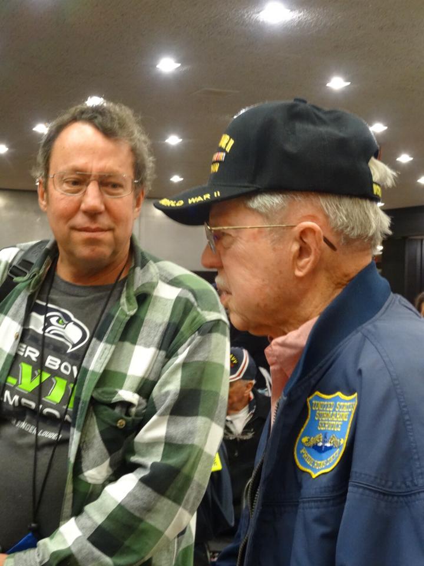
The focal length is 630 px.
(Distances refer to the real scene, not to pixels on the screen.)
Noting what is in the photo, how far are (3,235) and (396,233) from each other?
359 inches

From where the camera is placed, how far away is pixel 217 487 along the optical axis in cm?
313

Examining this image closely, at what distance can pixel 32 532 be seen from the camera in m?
1.60

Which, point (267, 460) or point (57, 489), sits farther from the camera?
point (57, 489)

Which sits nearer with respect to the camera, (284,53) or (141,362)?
(141,362)

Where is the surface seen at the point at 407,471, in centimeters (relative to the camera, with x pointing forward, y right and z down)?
(84, 26, 25)

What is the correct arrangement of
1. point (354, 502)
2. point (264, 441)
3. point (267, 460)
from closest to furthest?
1. point (354, 502)
2. point (267, 460)
3. point (264, 441)

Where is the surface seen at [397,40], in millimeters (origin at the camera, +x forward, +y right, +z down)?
(5938, 1754, -2282)

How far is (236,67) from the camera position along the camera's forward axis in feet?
22.1

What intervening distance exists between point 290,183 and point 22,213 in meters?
13.4

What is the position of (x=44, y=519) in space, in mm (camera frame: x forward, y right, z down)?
(1622, -432, 608)

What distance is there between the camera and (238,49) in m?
6.24

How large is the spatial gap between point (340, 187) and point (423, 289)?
602 inches

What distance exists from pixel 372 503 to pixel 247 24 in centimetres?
551

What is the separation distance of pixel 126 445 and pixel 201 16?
4.78 meters

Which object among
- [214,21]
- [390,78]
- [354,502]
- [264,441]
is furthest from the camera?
[390,78]

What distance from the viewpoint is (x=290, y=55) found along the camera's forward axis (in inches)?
251

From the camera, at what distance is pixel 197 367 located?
1617mm

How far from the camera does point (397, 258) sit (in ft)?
51.1

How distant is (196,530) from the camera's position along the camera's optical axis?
3.03m

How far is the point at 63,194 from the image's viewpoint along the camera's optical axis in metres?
1.77

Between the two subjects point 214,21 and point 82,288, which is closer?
point 82,288

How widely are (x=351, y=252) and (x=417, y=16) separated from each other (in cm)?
506
